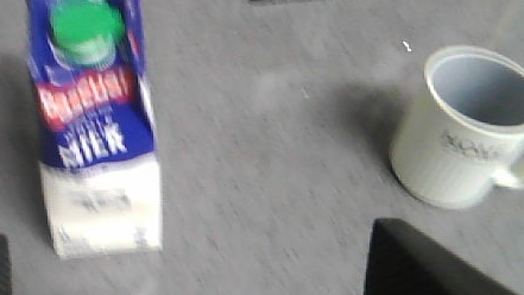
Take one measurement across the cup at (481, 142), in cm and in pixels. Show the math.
True span ≈ 12.0 cm
Opposite edges: (454, 207), (515, 63)
Apparent span = √((515 - 454)² + (207 - 63)²) = 156 px
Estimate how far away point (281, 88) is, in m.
0.543
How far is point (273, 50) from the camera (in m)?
0.577
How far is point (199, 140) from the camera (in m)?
0.494
